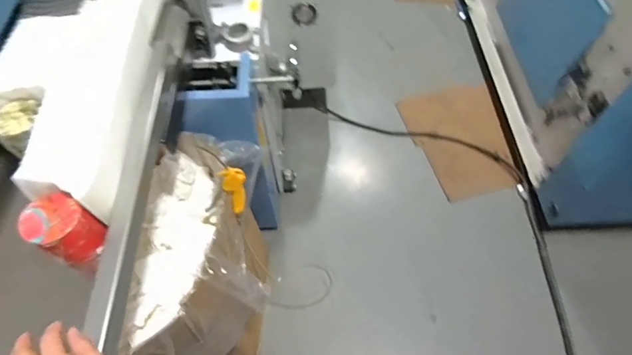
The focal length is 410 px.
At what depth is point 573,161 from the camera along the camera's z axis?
132.4 cm

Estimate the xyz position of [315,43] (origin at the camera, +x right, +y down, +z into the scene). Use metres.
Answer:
(-0.002, -0.708, 2.173)

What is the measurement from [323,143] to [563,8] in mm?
985

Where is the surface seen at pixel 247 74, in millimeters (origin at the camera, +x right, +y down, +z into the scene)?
(-170, -258, 1024)

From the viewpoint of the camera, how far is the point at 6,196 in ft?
2.524

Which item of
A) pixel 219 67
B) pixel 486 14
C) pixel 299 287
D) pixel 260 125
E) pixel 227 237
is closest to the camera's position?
pixel 227 237

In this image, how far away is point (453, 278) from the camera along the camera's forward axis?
1.591m

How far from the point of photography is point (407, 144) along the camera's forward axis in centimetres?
177.1

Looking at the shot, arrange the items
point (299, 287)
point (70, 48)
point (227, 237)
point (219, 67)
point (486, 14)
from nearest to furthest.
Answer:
point (70, 48)
point (227, 237)
point (219, 67)
point (299, 287)
point (486, 14)

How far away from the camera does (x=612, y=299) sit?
1.352 m

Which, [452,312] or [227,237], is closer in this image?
[227,237]

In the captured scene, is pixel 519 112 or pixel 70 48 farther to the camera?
pixel 519 112

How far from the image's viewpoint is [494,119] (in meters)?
1.803

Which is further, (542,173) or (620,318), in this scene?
(542,173)

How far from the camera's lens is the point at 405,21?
2123mm

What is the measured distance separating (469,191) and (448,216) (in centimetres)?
12.8

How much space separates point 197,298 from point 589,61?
130.1 centimetres

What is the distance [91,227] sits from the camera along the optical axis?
63.1cm

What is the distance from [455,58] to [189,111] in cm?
144.7

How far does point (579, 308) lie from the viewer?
1397 millimetres

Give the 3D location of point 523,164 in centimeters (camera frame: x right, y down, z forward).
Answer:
(80.1, -5.0, 159.1)

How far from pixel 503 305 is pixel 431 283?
26.4cm

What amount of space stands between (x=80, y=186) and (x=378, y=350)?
3.817ft
